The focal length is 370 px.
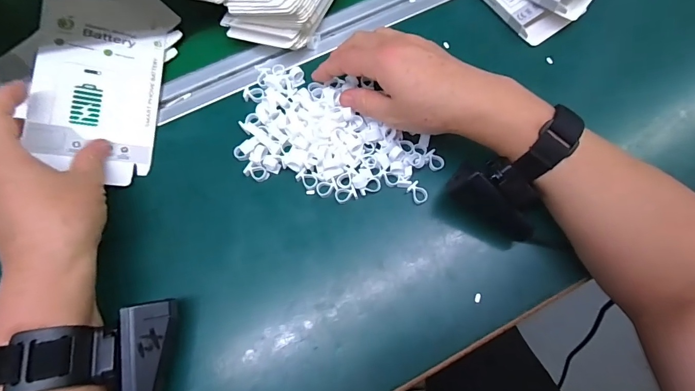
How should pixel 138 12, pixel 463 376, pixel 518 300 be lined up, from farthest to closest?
pixel 463 376 → pixel 138 12 → pixel 518 300

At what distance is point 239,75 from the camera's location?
1.244ft

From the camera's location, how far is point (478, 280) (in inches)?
11.46

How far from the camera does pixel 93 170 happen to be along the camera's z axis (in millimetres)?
305

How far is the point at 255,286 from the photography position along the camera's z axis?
30.0 centimetres

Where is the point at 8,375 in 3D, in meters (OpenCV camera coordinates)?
(-0.189, 0.101, 0.225)

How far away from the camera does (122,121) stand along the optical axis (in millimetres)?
345

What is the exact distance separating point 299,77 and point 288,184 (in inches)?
4.12

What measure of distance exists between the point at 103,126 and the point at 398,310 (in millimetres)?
295

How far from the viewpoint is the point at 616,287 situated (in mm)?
259

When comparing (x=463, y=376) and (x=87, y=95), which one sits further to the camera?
(x=463, y=376)

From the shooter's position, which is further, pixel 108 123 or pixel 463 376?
pixel 463 376

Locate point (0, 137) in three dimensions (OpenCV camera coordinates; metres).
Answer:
(-0.228, -0.038, 0.267)

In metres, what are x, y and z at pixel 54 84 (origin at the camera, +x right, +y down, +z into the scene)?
(-0.241, -0.092, 0.333)

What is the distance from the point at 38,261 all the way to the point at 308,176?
0.608 ft

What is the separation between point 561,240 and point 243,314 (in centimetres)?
25.9

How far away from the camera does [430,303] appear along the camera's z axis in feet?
0.954

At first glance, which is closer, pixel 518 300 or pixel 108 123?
pixel 518 300

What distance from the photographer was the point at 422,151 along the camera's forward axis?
0.328m

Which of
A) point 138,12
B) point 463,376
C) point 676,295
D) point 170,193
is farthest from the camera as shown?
point 463,376

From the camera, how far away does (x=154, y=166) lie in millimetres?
346

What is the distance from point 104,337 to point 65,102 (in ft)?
0.655

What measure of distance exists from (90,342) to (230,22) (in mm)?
290
